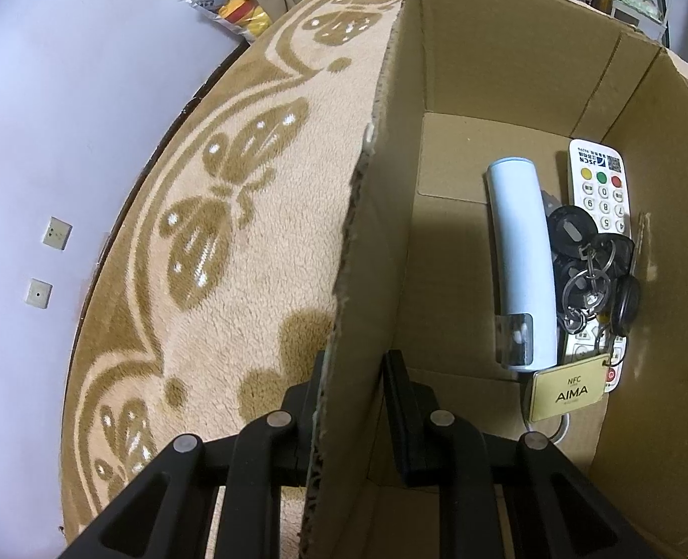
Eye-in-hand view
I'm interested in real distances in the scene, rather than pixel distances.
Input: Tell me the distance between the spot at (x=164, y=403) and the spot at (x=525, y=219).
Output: The straight-line distance between the spot at (x=164, y=403) and the spot at (x=525, y=219) is 26.6 centimeters.
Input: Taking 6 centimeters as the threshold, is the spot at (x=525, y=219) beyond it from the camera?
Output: yes
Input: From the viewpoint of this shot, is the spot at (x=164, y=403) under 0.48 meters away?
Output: yes
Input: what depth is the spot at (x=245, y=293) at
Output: Relative to the camera, the spot at (x=245, y=293) sits at a depth of 19.8 centimeters.
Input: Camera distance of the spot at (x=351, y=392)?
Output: The distance between the lens and the spot at (x=351, y=392) is 7.9 centimeters.
